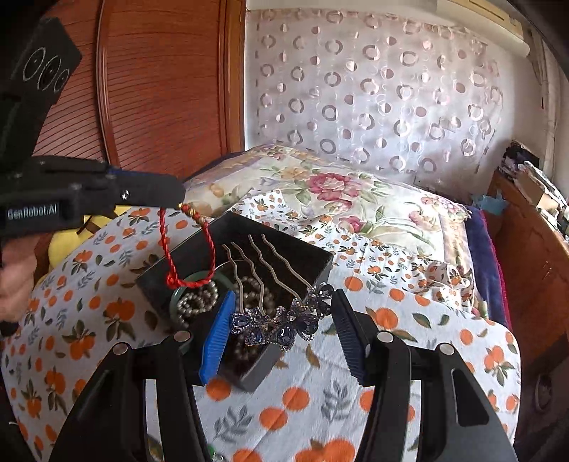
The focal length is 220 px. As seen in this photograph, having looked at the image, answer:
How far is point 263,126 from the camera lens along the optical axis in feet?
6.609

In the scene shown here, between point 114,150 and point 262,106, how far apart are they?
1.666m

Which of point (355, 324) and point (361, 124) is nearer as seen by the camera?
point (355, 324)

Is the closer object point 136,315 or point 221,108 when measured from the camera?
point 136,315

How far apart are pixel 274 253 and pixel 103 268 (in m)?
0.250

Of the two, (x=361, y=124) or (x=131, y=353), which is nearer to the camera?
(x=131, y=353)

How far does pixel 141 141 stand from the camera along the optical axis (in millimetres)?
720

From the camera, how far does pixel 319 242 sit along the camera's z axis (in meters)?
0.703

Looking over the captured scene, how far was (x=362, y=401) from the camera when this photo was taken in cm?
13.4

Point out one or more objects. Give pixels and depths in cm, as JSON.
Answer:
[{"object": "open black box", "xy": [313, 258], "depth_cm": 19.3}]

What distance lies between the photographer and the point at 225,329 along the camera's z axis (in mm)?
95

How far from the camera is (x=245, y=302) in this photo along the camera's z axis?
0.187 meters

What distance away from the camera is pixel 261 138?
2106mm

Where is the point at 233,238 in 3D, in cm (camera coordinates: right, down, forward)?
(-5.6, -0.2, 24.1)

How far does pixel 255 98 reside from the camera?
1854mm

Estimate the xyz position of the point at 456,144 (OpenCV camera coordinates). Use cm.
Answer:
(144.2, -79.2, 126.9)

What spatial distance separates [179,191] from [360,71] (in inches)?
76.48

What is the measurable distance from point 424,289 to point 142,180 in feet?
2.067
